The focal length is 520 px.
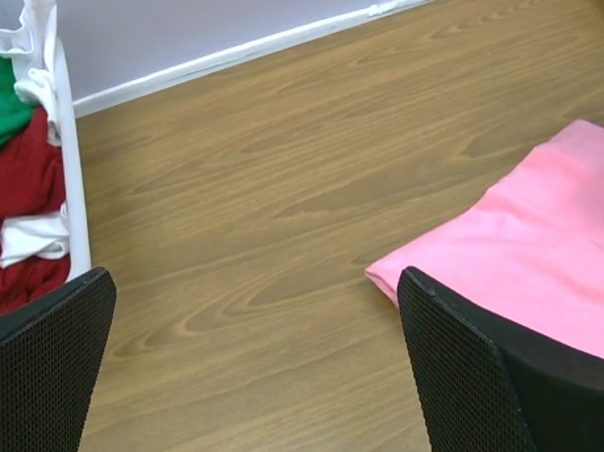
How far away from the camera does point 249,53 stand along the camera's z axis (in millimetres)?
623

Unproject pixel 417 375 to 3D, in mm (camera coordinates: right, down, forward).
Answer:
(30, 38, 135)

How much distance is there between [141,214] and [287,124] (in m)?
0.179

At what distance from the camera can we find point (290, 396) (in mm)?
388

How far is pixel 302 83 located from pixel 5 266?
35.6 centimetres

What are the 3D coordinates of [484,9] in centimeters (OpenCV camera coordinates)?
(21.7, -25.7, 61.5)

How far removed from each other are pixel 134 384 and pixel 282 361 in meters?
0.120

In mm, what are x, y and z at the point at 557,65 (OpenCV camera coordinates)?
(267, -169, 548)

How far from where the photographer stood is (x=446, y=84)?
0.552m

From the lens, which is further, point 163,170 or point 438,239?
point 163,170

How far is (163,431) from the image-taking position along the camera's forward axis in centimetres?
38.3

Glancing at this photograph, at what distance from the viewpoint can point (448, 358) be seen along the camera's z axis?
0.110 metres

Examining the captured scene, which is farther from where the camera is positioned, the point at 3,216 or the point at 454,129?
the point at 454,129

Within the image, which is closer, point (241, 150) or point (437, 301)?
point (437, 301)

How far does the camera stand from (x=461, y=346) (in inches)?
4.02

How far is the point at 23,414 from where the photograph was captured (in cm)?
9.5

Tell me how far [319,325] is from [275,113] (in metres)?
0.250

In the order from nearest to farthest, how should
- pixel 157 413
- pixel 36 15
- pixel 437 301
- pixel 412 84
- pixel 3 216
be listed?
1. pixel 437 301
2. pixel 157 413
3. pixel 3 216
4. pixel 36 15
5. pixel 412 84

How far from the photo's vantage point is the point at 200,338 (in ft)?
1.385

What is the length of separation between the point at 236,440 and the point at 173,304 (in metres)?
0.129

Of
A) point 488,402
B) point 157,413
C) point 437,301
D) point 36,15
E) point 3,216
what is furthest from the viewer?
point 36,15

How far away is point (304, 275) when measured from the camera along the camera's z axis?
44.4 cm

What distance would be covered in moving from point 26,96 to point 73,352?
0.430 m
